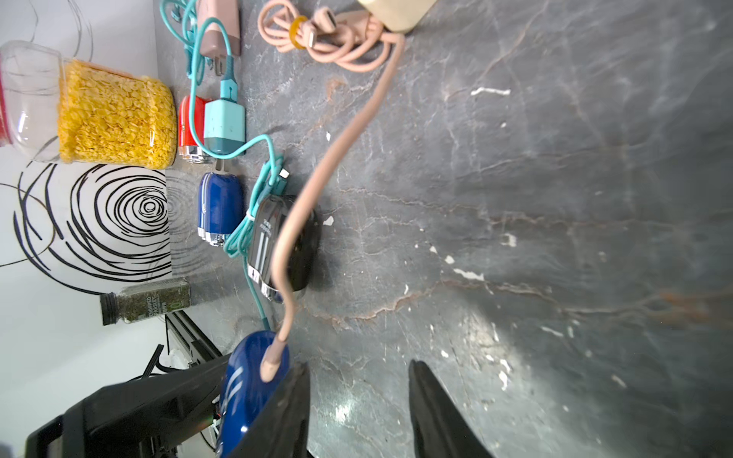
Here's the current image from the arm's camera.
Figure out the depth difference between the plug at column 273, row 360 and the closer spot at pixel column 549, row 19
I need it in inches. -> 1.1
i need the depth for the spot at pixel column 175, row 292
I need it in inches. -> 16.2
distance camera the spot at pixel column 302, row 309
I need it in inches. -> 8.4
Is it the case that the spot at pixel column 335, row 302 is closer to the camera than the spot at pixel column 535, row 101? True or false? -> False.
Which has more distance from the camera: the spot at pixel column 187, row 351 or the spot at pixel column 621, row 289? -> spot at pixel column 187, row 351
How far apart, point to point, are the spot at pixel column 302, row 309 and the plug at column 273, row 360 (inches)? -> 3.7
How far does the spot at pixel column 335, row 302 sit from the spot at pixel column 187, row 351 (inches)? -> 17.4
